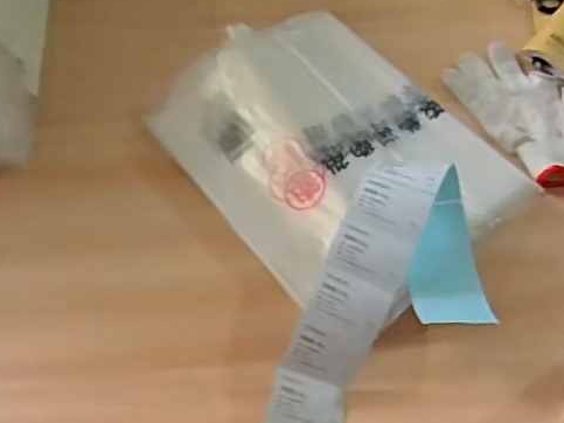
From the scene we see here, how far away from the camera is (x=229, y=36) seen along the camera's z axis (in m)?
0.695

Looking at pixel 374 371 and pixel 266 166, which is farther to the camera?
pixel 266 166

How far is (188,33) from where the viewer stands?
2.448 feet

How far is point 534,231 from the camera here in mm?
596

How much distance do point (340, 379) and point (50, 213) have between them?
12.11 inches

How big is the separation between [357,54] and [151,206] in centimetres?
24.9

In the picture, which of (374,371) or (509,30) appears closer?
(374,371)

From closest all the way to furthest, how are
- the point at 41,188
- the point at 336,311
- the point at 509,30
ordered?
the point at 336,311, the point at 41,188, the point at 509,30

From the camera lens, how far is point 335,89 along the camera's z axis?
2.141 feet

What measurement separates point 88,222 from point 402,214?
0.289 m

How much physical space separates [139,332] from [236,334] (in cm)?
8.6

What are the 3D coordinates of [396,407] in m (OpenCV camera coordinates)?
(0.088, 0.151, 0.520)

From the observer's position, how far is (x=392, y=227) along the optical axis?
1.723 ft

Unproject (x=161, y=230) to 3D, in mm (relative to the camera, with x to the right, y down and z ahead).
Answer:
(-106, 17, 621)

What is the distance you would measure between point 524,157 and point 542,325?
0.560 ft

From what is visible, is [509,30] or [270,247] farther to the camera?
[509,30]

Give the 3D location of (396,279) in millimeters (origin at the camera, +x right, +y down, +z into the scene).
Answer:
(88, 53, 522)

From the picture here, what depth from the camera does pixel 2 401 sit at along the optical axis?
0.563 meters

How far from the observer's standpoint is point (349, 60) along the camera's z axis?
0.671 metres

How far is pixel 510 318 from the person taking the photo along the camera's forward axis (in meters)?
0.561

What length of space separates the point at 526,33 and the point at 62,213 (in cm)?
51.5

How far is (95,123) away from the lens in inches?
27.02

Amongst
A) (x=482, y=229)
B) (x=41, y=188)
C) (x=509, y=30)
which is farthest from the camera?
(x=509, y=30)
